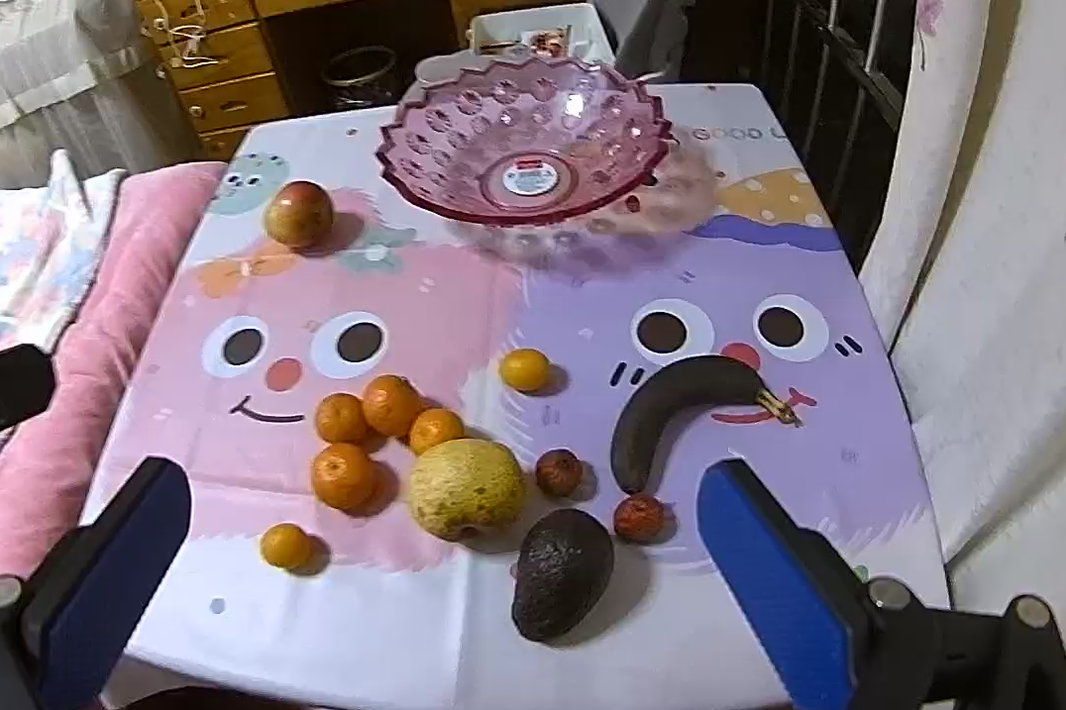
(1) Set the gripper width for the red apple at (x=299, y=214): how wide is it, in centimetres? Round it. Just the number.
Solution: 7
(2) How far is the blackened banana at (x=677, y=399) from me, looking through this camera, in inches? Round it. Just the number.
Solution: 16
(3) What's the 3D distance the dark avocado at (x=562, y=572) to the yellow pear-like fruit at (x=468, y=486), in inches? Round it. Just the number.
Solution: 3
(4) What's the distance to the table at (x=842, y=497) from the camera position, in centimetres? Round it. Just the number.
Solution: 33
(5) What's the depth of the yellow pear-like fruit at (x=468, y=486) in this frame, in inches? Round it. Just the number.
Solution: 13
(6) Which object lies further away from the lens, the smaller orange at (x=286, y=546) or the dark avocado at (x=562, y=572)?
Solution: smaller orange
